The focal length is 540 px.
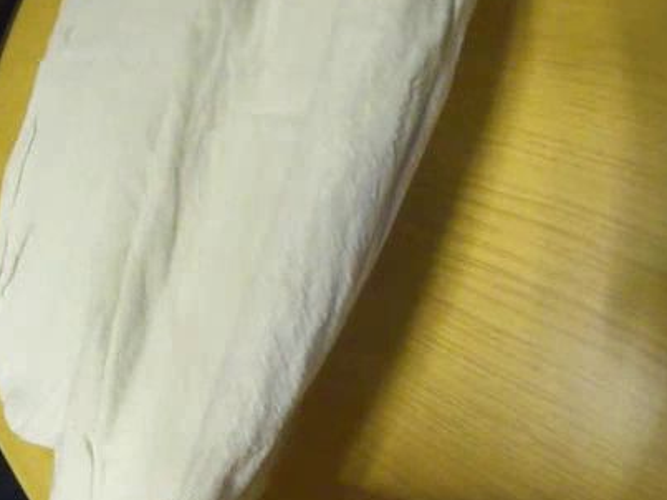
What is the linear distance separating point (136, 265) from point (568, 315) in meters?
0.189

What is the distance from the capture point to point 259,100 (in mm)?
215

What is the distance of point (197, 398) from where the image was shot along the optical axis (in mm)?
212

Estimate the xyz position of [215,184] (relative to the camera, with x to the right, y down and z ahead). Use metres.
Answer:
(-0.050, -0.033, 0.225)

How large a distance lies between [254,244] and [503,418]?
0.119 metres

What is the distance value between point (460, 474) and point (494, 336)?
46mm

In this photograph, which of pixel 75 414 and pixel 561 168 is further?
pixel 75 414

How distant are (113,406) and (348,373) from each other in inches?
5.56

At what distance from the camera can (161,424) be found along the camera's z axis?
0.222 metres

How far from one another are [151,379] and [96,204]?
0.120 meters

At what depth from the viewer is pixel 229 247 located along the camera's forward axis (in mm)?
215

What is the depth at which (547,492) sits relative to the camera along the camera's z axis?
4.89 inches

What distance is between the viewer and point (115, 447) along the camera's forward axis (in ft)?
0.782

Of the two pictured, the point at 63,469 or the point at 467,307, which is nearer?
the point at 467,307

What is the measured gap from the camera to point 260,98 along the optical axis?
0.214m

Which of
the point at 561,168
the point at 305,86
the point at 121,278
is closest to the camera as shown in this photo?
the point at 561,168

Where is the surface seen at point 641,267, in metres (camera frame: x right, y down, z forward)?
(0.081, 0.003, 0.121)

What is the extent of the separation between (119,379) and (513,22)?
24.3 centimetres

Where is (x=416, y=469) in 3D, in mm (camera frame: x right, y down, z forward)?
(29, 74, 149)

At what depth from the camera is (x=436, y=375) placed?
15.2cm

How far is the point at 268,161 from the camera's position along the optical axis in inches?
8.14

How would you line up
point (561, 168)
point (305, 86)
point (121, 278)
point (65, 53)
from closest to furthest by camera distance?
point (561, 168)
point (305, 86)
point (121, 278)
point (65, 53)

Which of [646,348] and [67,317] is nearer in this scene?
[646,348]
